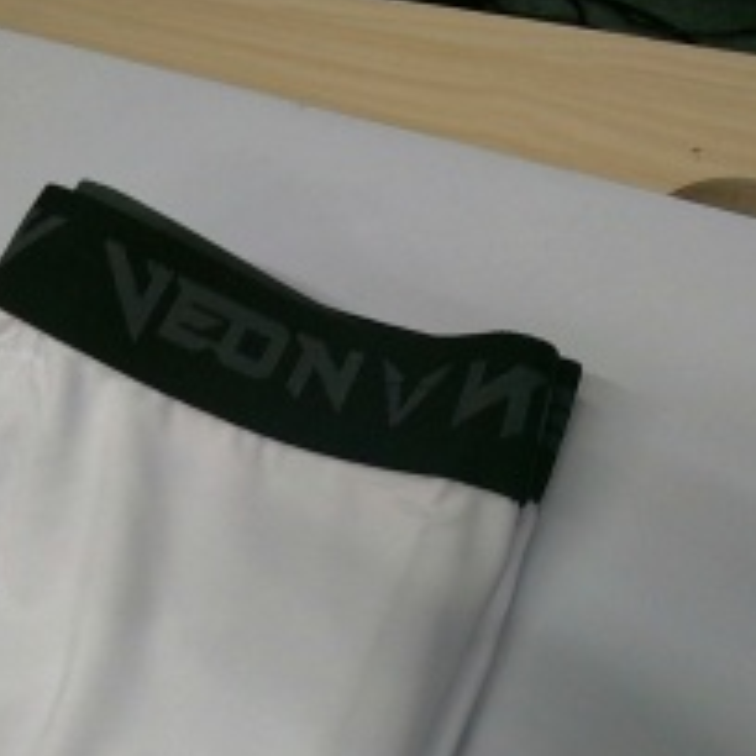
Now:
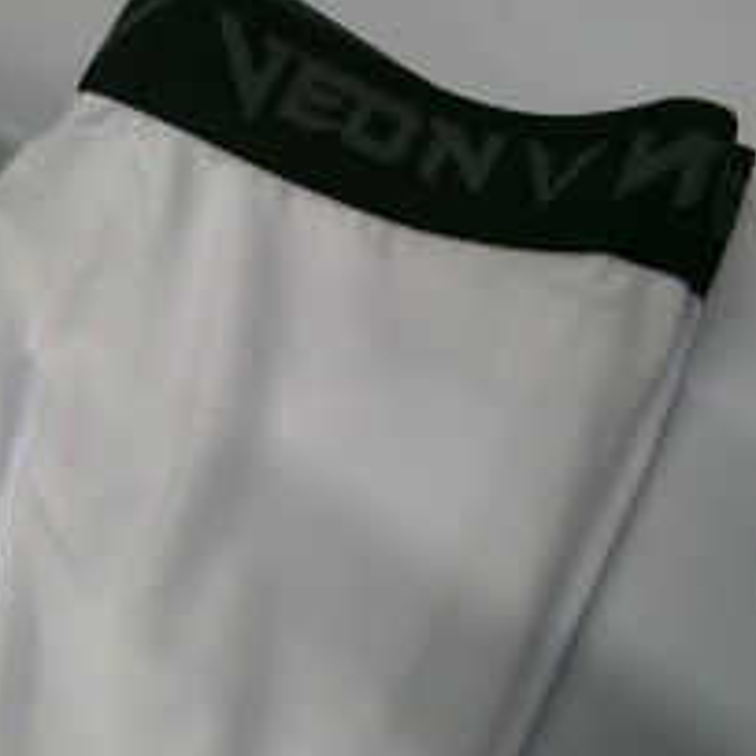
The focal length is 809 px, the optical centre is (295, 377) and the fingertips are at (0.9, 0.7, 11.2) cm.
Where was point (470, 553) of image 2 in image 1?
out of view
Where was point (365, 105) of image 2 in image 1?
[238, 324]
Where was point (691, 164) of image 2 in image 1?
[515, 397]
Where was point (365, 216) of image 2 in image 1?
[239, 430]
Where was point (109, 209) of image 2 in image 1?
[8, 417]
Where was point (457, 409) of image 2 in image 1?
[320, 619]
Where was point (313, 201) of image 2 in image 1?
[192, 416]
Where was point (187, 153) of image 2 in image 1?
[78, 369]
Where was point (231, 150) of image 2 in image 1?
[118, 367]
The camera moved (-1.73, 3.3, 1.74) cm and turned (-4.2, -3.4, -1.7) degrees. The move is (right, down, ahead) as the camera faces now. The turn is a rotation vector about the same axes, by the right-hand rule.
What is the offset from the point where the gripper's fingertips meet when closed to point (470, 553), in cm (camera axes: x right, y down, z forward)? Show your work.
Match in image 1: out of view, so can't triangulate
Depth by eye ~ 14.6 cm
Right of the camera = (x - centre x) * depth / focal length = (470 - 295) * 14.6 / 809 = 3.2 cm
Down from the camera = (y - centre y) * depth / focal length = (553 - 377) * 14.6 / 809 = 3.2 cm
Offset = (right, down, depth) - fingertips = (3.2, 3.2, 14.6) - (0.9, 0.7, 11.2) = (2.3, 2.5, 3.4) cm
Would closing now pinch that exact spot? no
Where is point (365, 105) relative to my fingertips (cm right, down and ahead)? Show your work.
Match in image 1: (238, 324)
Lens distortion: small
Corrected for the turn = (238, 324) rotated by (4.2, 3.4, 1.7) degrees = (288, 263)
Shift in y = 263 - 105 = 158 px
Pixels from centre = 263 - 377 = -114 px
Depth = (focal length * move down - pixels from centre * move ahead) / shift = (809 * 3.3 - (-114) * 1.74) / 158 = (2669.7 - (-198.36)) / 158 = 2868.06 / 158 = 18.2 cm
Right of the camera = (x - centre x) * depth / focal length = (365 - 295) * 18.2 / 809 = 1.6 cm
Down from the camera = (y - centre y) * depth / focal length = (105 - 377) * 18.2 / 809 = -6.1 cm
Offset = (right, down, depth) - fingertips = (1.6, -6.1, 18.2) - (0.9, 0.7, 11.2) = (0.7, -6.8, 7.0) cm
Would closing now pinch that exact spot? no
